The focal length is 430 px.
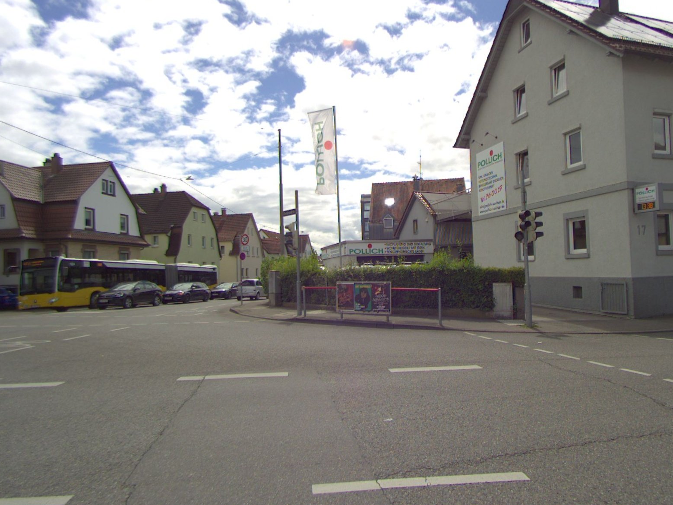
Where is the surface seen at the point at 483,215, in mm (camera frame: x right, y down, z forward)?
(7322, -1780, 20681)

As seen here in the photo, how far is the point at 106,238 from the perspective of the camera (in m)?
34.9

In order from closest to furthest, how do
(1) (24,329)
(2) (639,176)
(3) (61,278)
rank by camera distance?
1. (1) (24,329)
2. (2) (639,176)
3. (3) (61,278)

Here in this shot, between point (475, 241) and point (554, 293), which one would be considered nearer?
point (554, 293)

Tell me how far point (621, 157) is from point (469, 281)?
635 cm

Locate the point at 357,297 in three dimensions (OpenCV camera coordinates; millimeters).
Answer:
(669, 1331, 12971)

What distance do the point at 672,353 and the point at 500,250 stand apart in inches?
498

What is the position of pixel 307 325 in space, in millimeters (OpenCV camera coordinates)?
(-800, 1979, 12045)

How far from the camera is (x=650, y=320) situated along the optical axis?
11.7 meters

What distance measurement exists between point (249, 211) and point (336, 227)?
41.0 metres

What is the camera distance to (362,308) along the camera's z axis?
12.8 meters

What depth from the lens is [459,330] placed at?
10670mm

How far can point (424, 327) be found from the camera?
11.2m

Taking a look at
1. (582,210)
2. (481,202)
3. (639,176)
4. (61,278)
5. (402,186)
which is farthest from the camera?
(402,186)

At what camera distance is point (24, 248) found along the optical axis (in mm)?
30885

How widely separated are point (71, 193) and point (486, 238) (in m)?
29.5

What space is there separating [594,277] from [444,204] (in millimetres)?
11054

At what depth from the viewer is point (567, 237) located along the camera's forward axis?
15.7 m

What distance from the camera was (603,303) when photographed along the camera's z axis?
1392 centimetres

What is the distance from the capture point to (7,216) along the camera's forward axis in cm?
3100

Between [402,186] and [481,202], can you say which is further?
[402,186]

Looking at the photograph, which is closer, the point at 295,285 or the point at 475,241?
the point at 295,285

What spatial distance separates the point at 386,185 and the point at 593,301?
4290 centimetres
